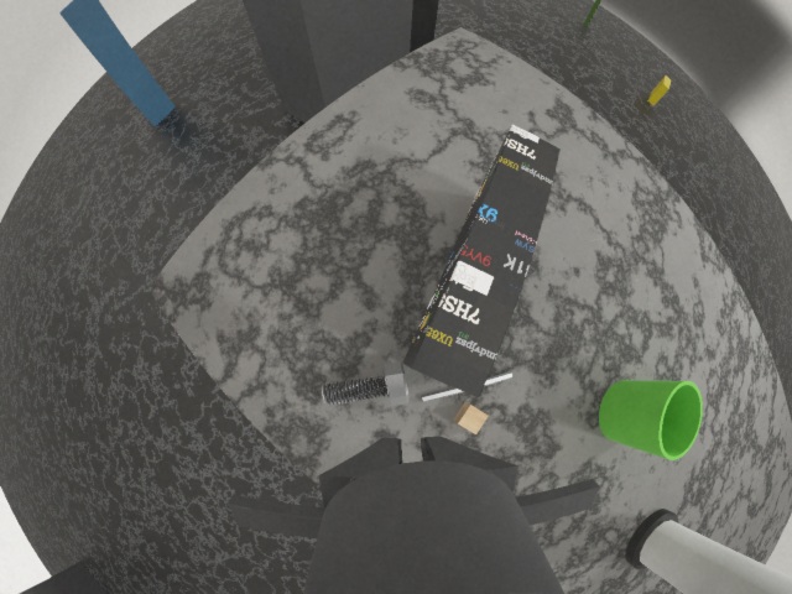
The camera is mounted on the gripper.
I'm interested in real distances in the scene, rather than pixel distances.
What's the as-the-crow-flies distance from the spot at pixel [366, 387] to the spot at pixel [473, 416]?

around 3.6 inches

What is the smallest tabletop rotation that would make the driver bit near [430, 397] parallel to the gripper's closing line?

around 11 degrees

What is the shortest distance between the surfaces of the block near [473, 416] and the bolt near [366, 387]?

around 1.8 inches

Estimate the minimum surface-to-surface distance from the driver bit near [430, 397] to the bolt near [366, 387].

around 0.5 inches

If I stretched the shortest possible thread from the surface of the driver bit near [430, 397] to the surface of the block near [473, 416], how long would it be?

around 0.4 inches

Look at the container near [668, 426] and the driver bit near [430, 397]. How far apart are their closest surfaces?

around 4.5 inches

